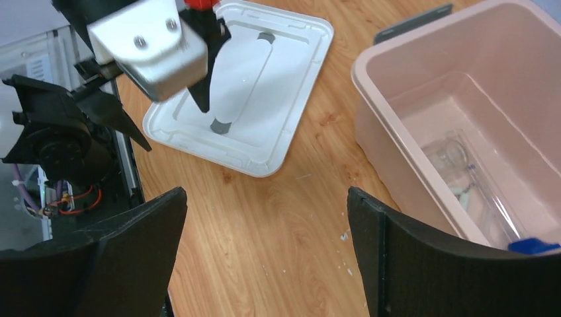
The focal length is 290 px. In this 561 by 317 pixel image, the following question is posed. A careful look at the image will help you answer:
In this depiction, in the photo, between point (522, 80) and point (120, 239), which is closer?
point (120, 239)

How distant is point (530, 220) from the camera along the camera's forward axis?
34.8 cm

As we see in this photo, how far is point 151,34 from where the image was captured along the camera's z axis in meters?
0.151

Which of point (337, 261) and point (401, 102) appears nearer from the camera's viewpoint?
point (337, 261)

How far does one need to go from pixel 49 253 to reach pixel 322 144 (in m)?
0.365

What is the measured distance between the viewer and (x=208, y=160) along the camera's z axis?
0.400 meters

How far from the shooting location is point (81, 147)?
0.318 meters

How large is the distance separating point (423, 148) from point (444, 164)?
3.4 centimetres

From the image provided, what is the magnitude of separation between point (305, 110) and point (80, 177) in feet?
1.030

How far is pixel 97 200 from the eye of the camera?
1.244 ft

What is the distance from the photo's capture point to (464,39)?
32.2 cm

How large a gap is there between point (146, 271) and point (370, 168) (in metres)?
0.336

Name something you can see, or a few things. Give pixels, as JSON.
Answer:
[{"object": "thin clear tube", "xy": [493, 201]}]

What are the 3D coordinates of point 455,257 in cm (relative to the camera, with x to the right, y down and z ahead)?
(3.7, 2.1, 5.9)

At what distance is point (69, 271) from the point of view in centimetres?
6.6

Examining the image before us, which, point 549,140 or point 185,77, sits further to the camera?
point 549,140

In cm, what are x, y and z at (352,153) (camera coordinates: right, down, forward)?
(10.4, -0.5, 39.8)

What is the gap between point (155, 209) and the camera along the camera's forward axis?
110mm
